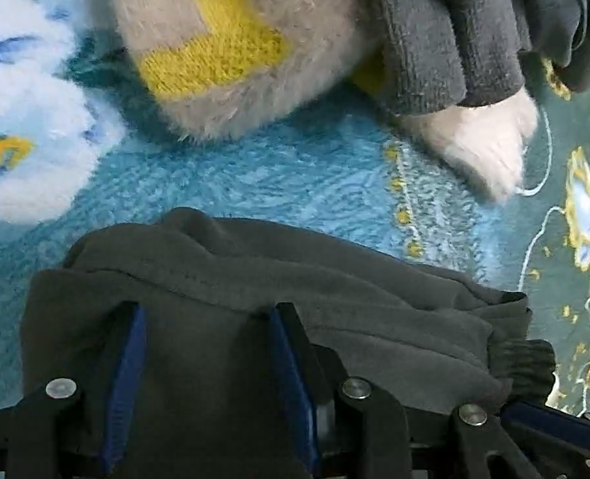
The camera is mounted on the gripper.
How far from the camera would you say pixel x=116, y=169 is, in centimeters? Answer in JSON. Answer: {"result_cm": 13.9}
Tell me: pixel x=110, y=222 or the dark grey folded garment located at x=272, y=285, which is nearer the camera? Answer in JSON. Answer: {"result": "dark grey folded garment located at x=272, y=285"}
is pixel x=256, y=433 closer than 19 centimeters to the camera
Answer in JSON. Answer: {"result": true}
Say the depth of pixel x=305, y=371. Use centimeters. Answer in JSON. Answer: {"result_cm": 8.5}
